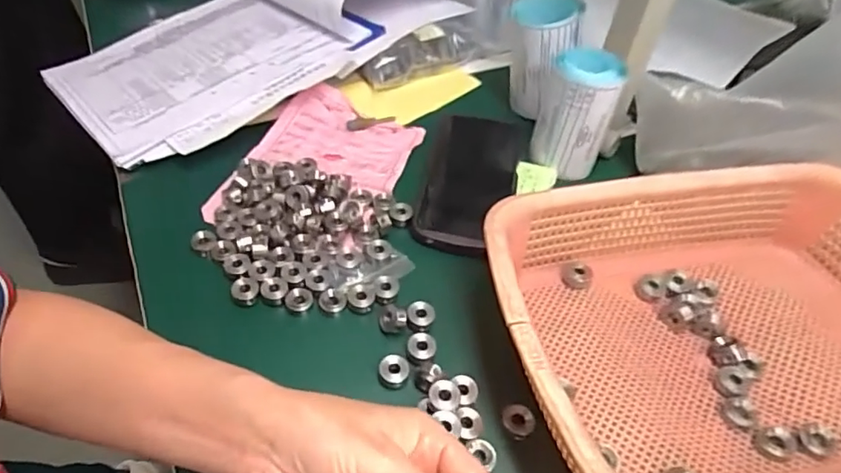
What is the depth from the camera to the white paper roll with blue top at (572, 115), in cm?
47.8
